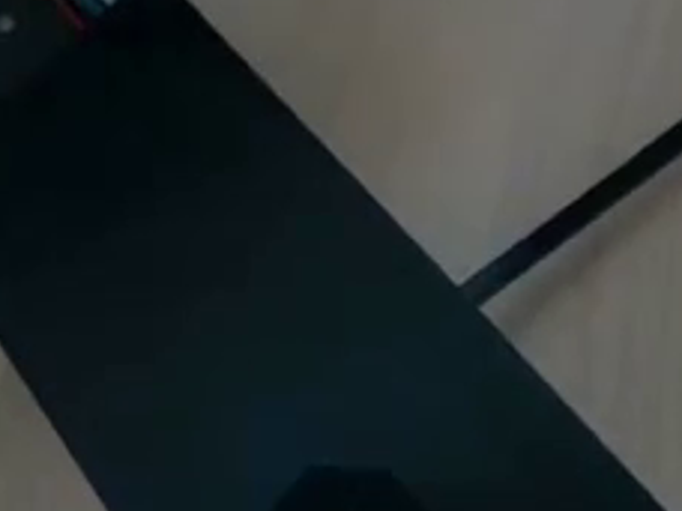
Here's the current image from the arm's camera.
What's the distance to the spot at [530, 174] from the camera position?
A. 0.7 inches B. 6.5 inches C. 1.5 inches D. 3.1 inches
B. 6.5 inches
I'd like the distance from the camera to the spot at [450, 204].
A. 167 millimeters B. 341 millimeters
A. 167 millimeters
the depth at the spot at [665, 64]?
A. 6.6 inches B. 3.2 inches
A. 6.6 inches
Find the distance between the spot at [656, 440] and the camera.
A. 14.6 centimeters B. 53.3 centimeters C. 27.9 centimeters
A. 14.6 centimeters
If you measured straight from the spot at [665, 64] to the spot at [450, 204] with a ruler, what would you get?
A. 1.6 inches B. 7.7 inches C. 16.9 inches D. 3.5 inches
A. 1.6 inches
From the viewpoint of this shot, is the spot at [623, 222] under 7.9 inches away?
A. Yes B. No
A. Yes
